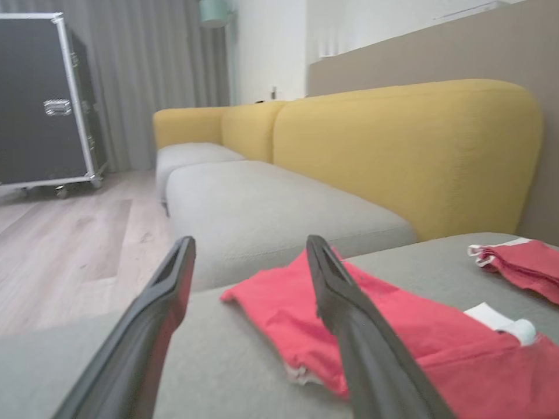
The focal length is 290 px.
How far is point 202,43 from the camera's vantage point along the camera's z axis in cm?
319.5

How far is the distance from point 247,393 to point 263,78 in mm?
2548

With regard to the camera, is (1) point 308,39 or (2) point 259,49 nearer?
(1) point 308,39

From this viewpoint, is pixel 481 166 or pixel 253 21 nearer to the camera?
pixel 481 166

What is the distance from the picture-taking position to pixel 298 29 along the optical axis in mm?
1840

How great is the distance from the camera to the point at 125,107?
3007 mm

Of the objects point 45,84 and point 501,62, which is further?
point 45,84

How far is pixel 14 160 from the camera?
6.085 ft

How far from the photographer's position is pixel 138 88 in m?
3.019

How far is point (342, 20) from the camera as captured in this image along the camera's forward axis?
1838 mm

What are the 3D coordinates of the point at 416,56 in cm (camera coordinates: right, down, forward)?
(51.1, -57.5, 113.6)

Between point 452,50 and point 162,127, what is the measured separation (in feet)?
7.300

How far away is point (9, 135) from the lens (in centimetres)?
180.8

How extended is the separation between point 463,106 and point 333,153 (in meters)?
0.484

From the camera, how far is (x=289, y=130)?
1469mm

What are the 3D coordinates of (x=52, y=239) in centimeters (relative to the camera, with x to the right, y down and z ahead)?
(-120.4, 15.7, 137.4)

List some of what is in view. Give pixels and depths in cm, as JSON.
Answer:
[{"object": "yellow backrest", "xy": [400, 151], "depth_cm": 84.0}]

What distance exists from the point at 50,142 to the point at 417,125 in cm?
235.6
